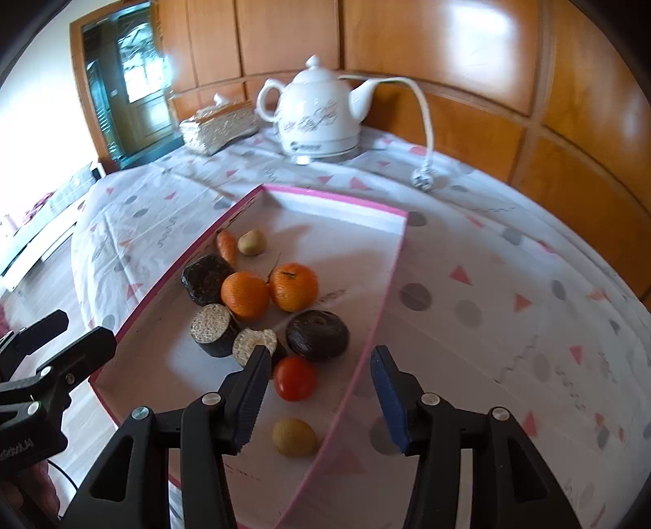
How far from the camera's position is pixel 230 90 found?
624 mm

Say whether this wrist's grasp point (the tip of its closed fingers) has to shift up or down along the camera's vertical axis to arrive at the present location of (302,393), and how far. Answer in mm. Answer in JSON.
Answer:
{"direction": "down", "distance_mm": 33}

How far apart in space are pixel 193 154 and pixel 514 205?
2.296 feet

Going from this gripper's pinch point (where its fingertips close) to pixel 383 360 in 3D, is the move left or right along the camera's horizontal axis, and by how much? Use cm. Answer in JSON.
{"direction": "right", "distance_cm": 2.6}

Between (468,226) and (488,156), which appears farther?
(488,156)

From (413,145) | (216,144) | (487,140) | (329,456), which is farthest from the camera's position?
(216,144)

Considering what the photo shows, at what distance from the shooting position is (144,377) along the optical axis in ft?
0.541

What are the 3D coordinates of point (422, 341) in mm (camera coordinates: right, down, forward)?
(83, 47, 186)

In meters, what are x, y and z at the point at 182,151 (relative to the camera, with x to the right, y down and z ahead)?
(-0.385, -0.367, 0.553)

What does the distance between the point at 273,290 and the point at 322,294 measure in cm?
4.8

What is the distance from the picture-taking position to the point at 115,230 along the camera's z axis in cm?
32.3

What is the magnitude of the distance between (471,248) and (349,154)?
0.890 ft

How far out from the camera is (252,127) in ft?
1.750

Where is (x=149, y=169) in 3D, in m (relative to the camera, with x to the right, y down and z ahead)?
(-0.450, -0.300, 0.500)

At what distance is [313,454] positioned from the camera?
133 mm

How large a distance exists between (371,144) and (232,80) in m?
0.572

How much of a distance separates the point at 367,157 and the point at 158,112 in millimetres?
4275

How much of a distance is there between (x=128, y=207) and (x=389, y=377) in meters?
0.530

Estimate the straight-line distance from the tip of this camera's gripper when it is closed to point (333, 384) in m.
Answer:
0.050

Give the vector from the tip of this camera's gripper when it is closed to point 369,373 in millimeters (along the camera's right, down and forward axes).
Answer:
(35, 29, 43)

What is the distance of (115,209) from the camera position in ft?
1.237

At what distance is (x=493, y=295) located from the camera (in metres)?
0.213

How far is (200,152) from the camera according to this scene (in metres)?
0.492

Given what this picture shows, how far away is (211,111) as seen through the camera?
449mm

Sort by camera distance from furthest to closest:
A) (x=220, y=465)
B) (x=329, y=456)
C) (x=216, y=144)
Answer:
(x=216, y=144)
(x=329, y=456)
(x=220, y=465)

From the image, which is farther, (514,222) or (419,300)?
(514,222)

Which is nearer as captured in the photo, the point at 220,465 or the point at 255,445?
the point at 220,465
